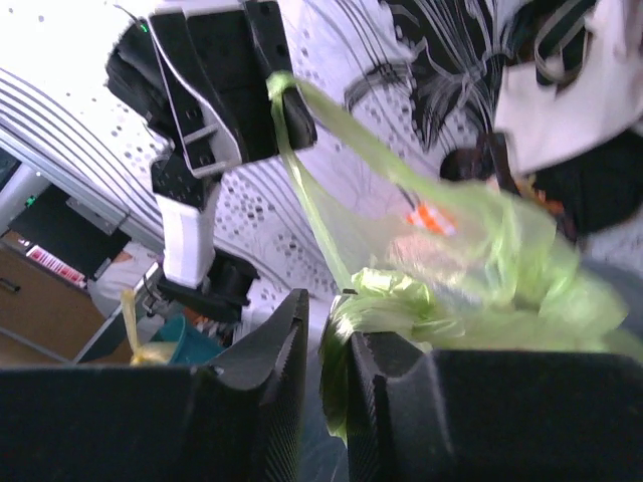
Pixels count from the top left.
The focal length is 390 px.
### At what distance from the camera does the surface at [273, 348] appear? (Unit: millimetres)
Roughly 87 mm.

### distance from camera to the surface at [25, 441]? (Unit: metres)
0.031 m, roughly.

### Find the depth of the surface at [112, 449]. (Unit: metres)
The depth is 0.030 m.

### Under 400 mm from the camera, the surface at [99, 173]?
No

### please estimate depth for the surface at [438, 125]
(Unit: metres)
It's 0.814 m away.

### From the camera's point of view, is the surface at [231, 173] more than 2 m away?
No

